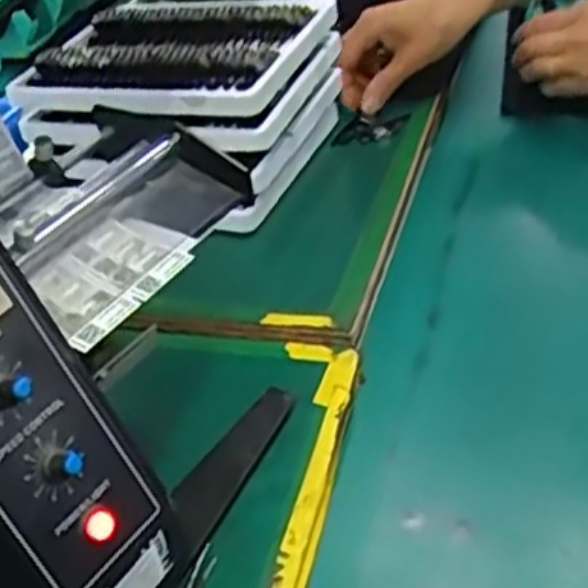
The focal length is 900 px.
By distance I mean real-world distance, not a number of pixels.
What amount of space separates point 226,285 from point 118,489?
0.258 m

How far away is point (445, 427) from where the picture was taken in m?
0.556

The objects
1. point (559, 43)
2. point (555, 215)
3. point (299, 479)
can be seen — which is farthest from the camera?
point (559, 43)

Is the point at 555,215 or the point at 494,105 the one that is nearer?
the point at 555,215

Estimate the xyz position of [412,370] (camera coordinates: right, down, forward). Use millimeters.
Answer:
(76, 50, 588)

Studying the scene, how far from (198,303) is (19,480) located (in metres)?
0.276

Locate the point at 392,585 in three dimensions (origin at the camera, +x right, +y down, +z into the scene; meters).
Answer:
(0.049, 0.147, 0.458)

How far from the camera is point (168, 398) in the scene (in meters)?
0.570

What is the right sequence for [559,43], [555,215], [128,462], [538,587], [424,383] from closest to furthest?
1. [128,462]
2. [538,587]
3. [424,383]
4. [555,215]
5. [559,43]

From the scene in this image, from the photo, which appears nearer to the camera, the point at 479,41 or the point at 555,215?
the point at 555,215

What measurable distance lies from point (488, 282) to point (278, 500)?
212 mm

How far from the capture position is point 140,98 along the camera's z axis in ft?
2.097

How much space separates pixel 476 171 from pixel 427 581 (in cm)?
36.2

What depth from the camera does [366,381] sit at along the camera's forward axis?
1.876 ft

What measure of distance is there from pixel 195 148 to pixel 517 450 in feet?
0.838

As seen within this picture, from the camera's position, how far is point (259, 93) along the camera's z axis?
0.606 meters

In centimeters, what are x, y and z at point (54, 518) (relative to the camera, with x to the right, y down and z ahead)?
(-10.2, 9.5, 37.6)

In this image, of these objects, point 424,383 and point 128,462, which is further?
point 424,383

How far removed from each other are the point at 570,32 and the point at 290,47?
0.233 metres

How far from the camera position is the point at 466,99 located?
0.778 m

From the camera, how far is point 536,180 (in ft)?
2.278

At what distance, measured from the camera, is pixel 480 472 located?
52.0 cm

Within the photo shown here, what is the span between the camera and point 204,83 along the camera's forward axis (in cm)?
63.9
